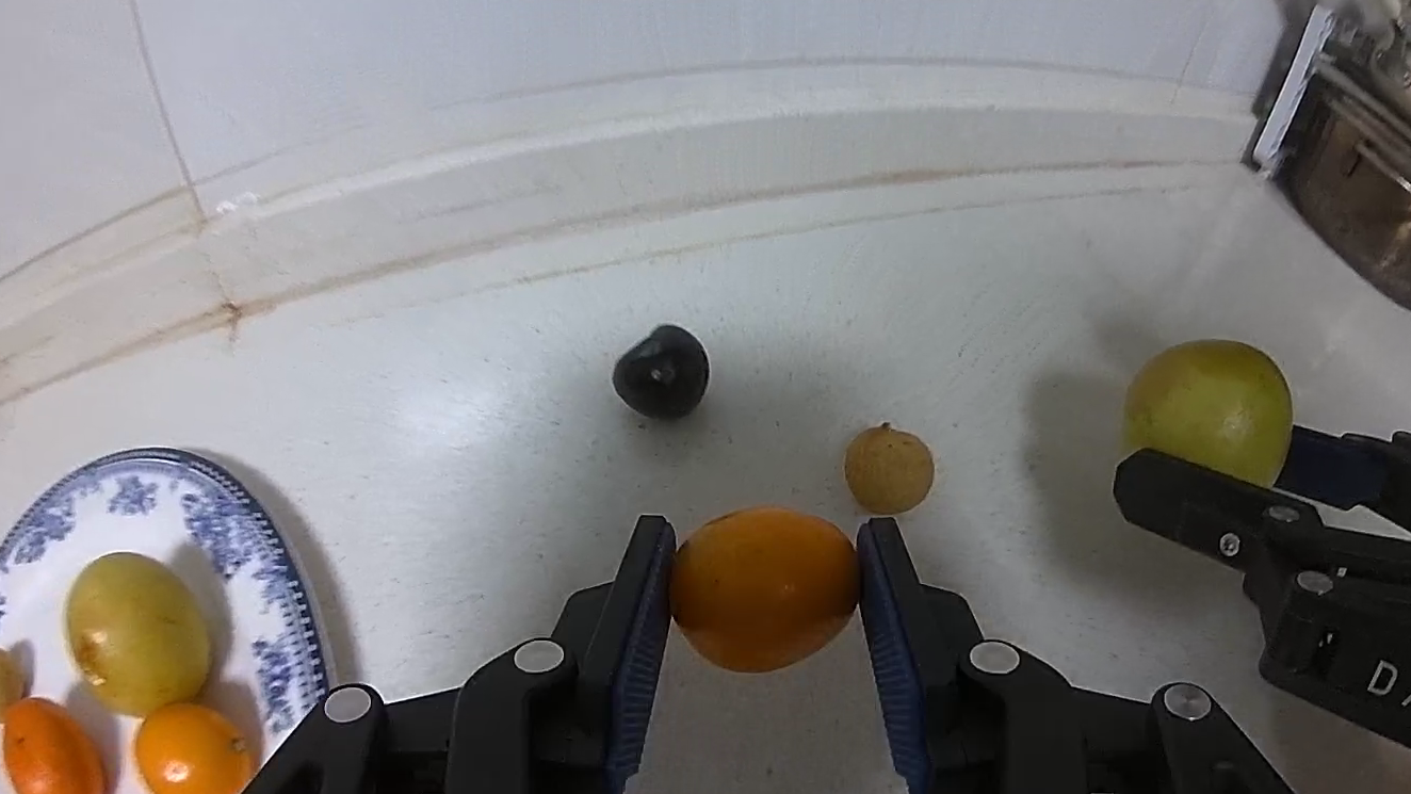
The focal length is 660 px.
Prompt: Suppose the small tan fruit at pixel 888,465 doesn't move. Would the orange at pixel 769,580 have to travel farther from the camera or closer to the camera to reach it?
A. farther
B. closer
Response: A. farther

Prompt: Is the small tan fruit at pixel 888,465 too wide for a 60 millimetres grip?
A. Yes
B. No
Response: B. No

